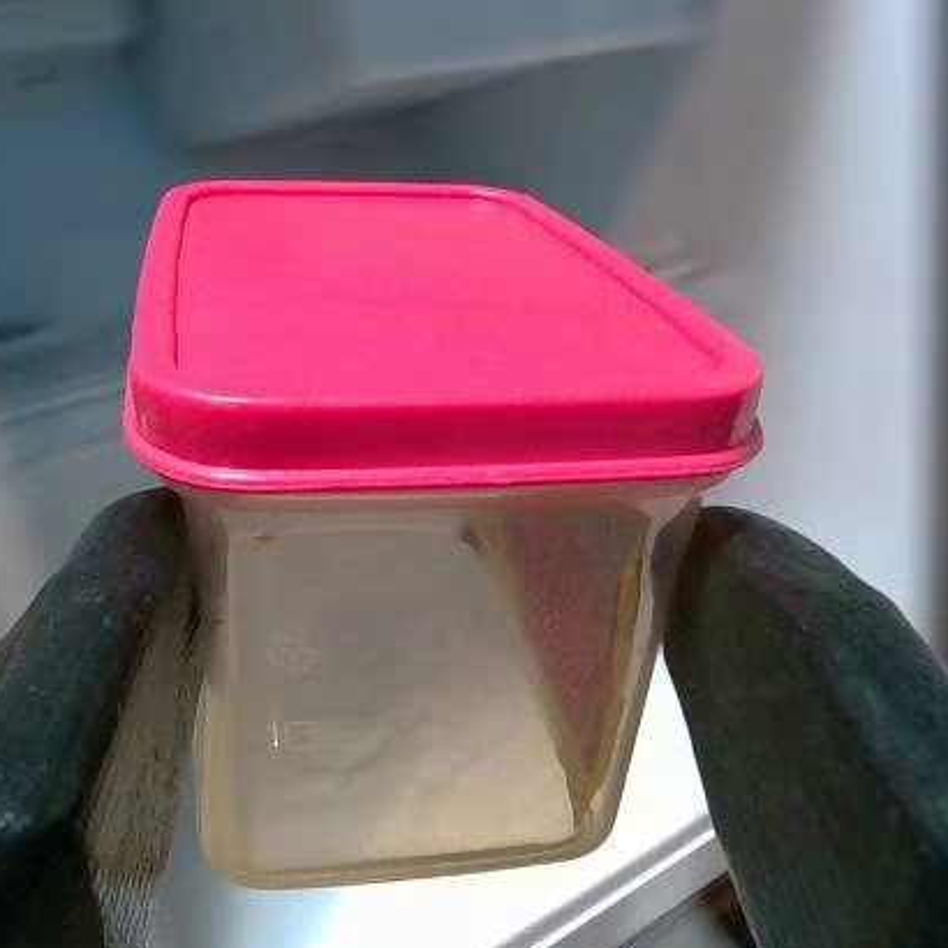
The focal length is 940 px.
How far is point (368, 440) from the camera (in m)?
0.080
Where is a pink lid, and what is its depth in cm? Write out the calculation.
Pixel: (341, 336)
Endpoints: (132, 337), (734, 337)
Apparent size = 734 − 132 = 602 px
Actual size ≈ 6.1 cm
Depth = focal length × actual size ÷ apparent size = 940 × 6.1 ÷ 602 = 9.5 cm
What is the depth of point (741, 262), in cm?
44.0
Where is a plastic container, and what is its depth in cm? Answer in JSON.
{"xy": [442, 428], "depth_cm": 8.0}
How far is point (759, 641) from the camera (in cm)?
8.0
